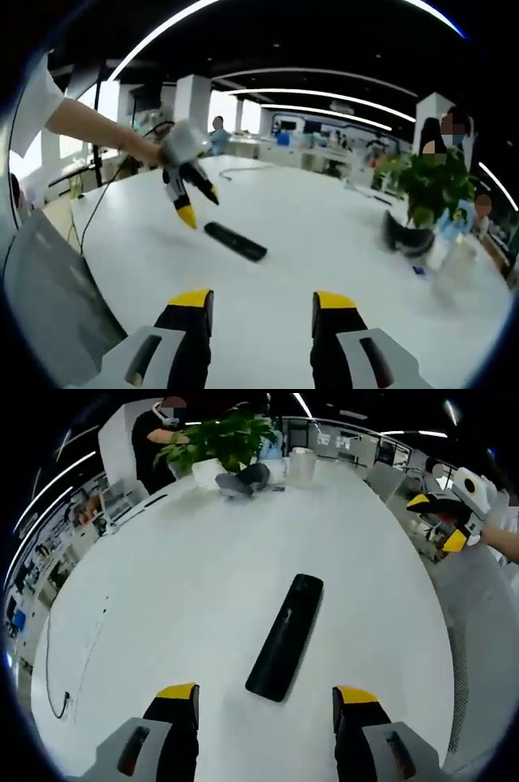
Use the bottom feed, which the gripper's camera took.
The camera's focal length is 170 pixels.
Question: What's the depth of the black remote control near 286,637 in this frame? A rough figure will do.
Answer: 17 cm.

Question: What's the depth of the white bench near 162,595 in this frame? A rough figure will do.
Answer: 22 cm.

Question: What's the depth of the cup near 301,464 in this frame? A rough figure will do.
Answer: 38 cm.

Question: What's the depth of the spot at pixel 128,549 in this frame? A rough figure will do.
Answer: 32 cm.

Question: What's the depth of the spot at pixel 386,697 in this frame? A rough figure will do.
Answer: 13 cm.

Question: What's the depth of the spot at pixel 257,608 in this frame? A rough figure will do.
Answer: 20 cm.

